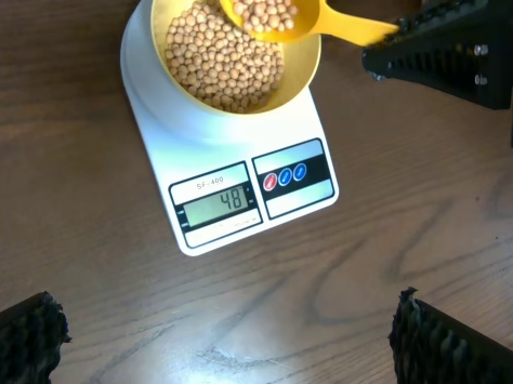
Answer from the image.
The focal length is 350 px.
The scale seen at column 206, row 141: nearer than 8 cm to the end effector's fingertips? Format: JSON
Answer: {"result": false}
